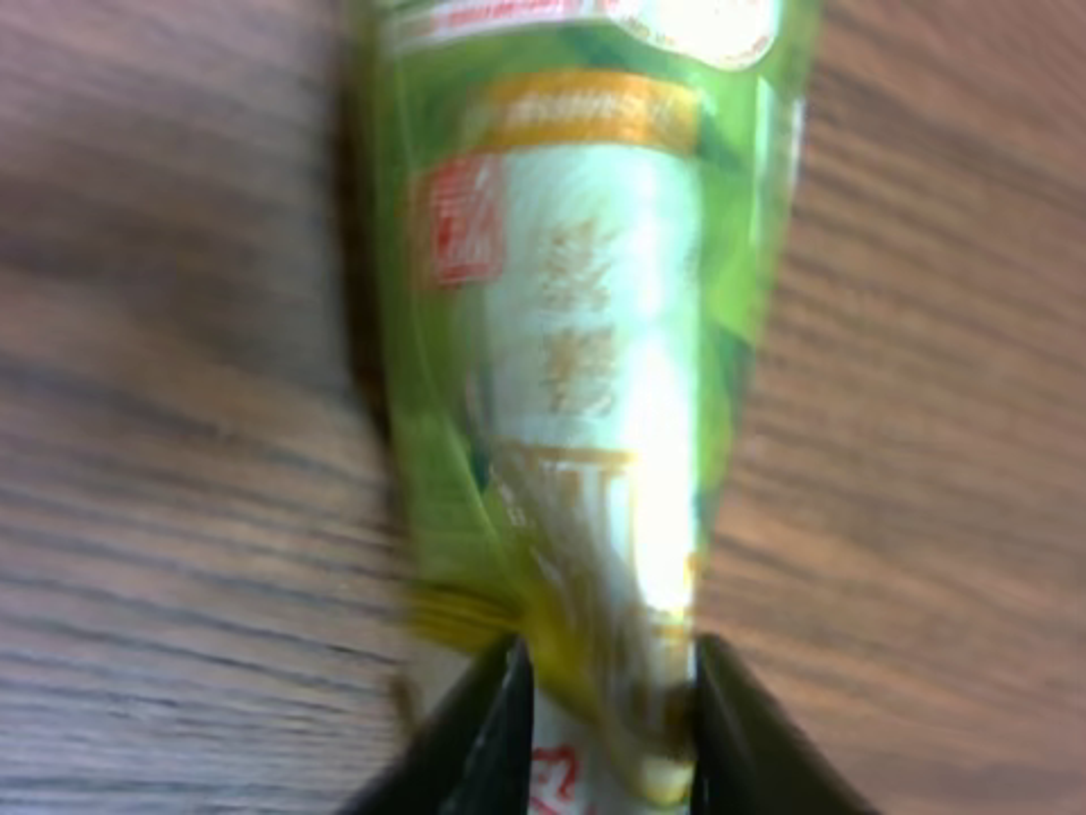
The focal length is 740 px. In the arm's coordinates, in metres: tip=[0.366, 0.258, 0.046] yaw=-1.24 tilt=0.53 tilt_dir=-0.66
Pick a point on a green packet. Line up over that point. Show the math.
Green packet: pixel (582, 123)
Going straight down, the gripper lands at: (602, 673)
Error right in the picture ~ -0.002 m
Error up in the picture ~ 0.067 m
Picture right, in the arm's axes = (cos(yaw), sin(yaw)) = (cos(-1.24), sin(-1.24)) = (0.325, -0.946)
Picture up, in the arm's axes = (-sin(yaw), cos(yaw)) = (0.946, 0.325)
Move = error right * picture right + error up * picture up = -0.002 * (0.325, -0.946) + 0.067 * (0.946, 0.325) = (0.063, 0.024) m
New position = tip + move = (0.366, 0.258) + (0.063, 0.024) = (0.429, 0.282) m
Distance to move = sqrt(0.063**2 + 0.024**2) = 0.067 m
Lined up to begin with (within 0.02 m)? 0.067 >= 0.02, so no
